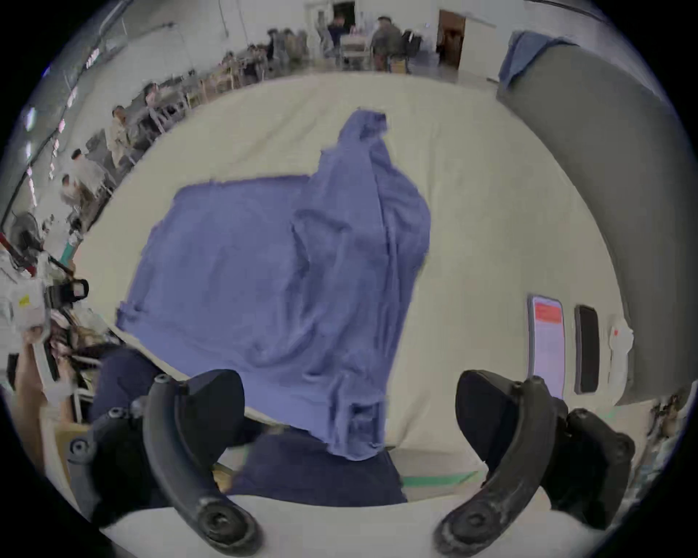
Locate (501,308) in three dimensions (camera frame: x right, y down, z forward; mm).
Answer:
(210, 41, 232)

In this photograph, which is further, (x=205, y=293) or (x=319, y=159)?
(x=319, y=159)

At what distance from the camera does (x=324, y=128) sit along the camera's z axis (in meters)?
0.432

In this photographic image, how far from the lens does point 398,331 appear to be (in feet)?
0.786

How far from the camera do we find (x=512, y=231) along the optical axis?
0.924 feet

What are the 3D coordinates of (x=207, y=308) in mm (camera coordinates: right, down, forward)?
(-219, 46, 269)

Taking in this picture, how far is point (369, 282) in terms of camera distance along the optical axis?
26.3 cm

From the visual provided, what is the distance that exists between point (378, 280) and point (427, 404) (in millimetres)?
167

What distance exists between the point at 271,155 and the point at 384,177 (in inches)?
10.48

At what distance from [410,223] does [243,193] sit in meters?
0.316

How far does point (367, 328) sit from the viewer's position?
243 mm

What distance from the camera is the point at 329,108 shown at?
1.637 ft

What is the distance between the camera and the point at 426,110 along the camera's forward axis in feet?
1.596

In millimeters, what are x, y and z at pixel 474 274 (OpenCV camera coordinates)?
(175, -7, 255)

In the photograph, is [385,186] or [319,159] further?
[319,159]

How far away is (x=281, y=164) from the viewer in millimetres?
377

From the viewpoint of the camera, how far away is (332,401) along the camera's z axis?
0.212m

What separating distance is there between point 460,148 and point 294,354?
551 mm

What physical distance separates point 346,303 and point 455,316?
13.9 cm

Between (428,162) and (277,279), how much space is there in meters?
0.361

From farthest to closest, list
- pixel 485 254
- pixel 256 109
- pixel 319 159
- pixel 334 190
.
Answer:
pixel 256 109
pixel 319 159
pixel 334 190
pixel 485 254

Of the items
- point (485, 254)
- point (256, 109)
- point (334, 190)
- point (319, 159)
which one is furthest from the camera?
point (256, 109)

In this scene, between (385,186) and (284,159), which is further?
(284,159)
